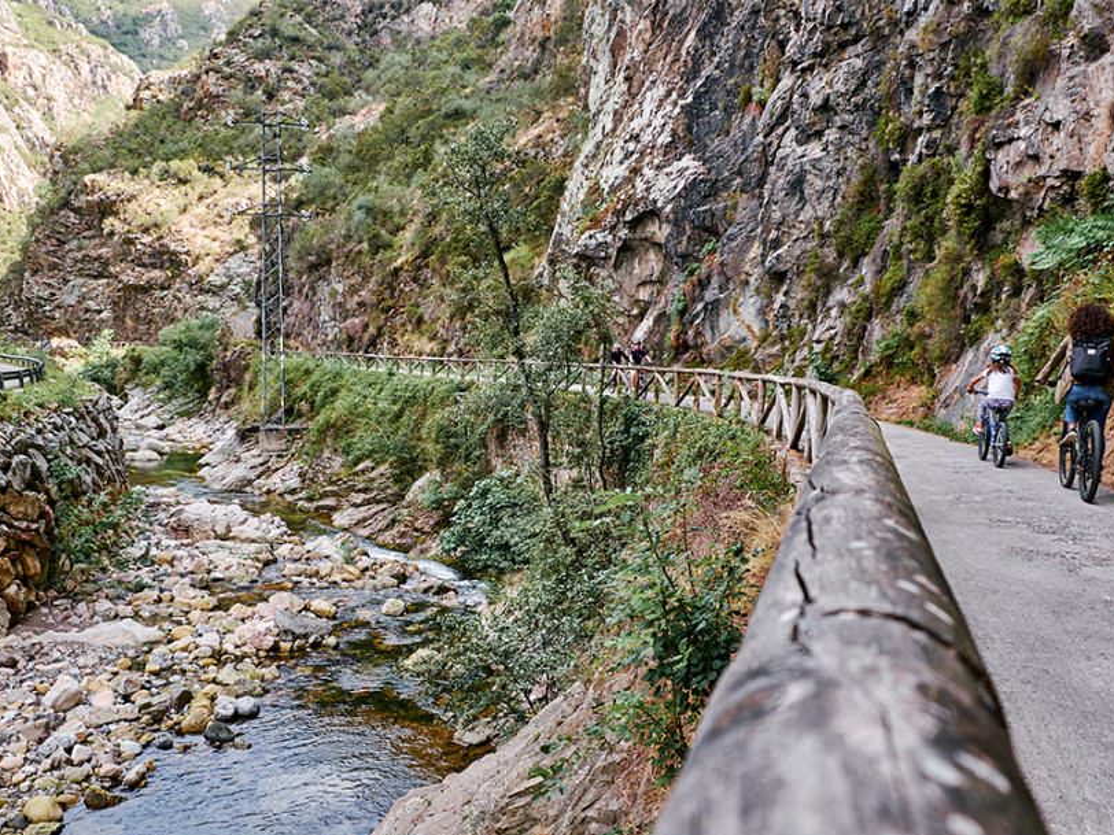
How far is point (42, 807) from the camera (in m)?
6.914
